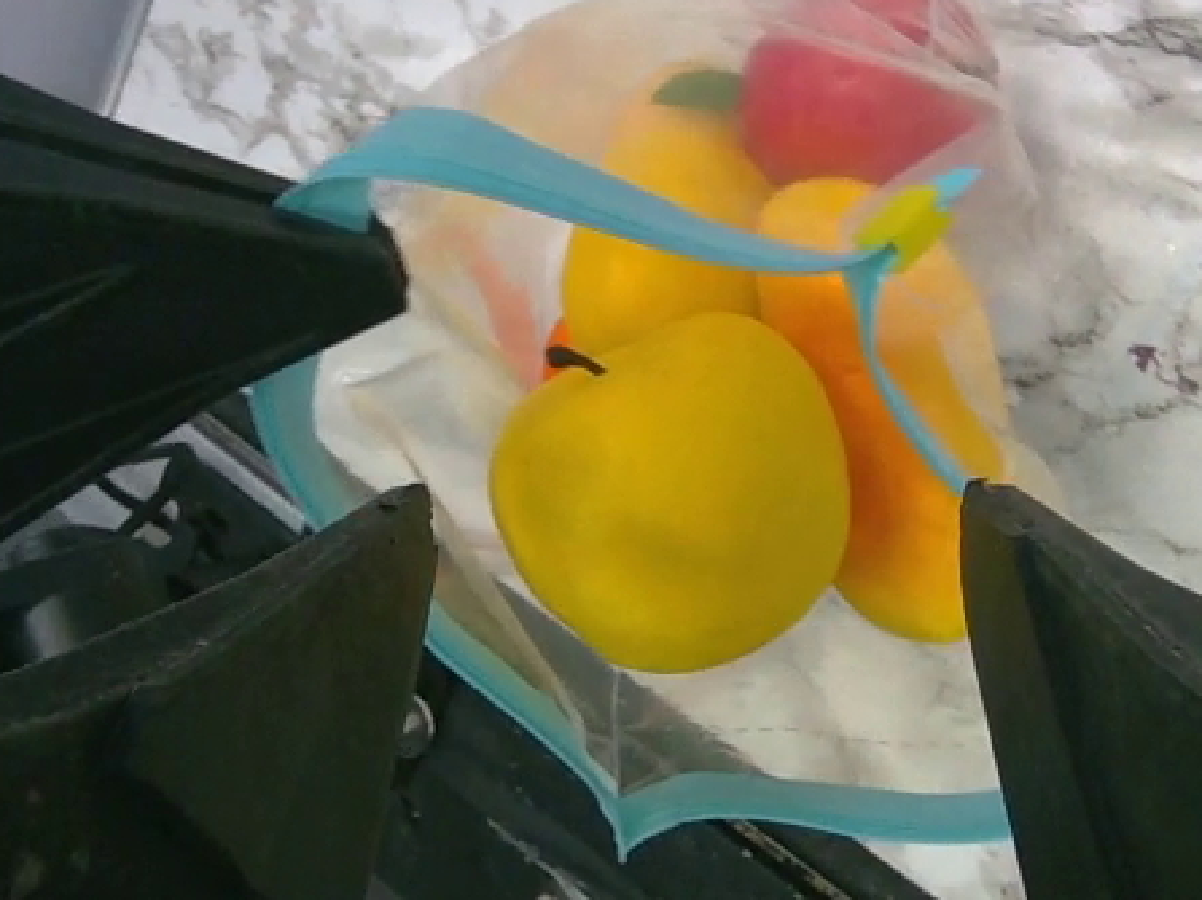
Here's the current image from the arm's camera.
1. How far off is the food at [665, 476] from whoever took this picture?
The camera is 19.9 cm from the food at [665, 476].
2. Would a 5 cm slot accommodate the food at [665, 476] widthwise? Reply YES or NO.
NO
